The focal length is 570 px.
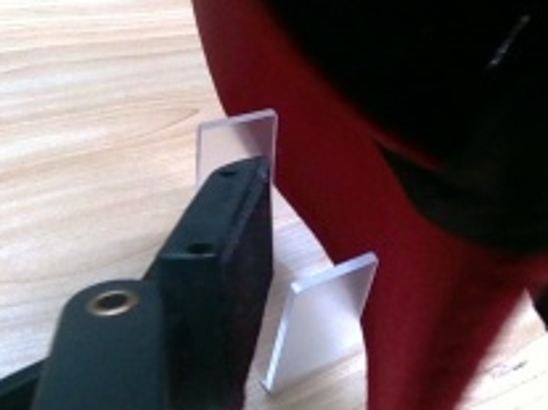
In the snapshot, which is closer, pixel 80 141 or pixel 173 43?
pixel 80 141

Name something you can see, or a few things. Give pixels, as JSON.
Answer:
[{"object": "cloth", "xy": [311, 54]}]

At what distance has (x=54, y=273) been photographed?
221 mm

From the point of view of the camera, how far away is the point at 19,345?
20.3 centimetres

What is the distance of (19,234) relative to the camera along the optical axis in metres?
0.23

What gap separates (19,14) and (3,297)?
0.18 meters

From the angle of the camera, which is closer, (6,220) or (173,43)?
(6,220)

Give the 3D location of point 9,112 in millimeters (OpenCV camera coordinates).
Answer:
(-118, -42, 272)

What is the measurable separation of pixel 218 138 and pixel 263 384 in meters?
0.09

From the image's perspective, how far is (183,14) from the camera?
34.4 cm

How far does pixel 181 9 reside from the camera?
348 millimetres

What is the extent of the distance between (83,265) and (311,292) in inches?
4.22

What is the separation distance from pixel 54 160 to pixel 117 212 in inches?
1.59

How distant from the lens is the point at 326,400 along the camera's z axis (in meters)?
0.20

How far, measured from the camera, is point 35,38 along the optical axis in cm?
31.0

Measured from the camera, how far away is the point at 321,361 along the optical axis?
206mm

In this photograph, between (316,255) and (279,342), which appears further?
(316,255)

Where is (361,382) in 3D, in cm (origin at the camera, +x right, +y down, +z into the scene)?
(3.2, 6.4, 20.6)
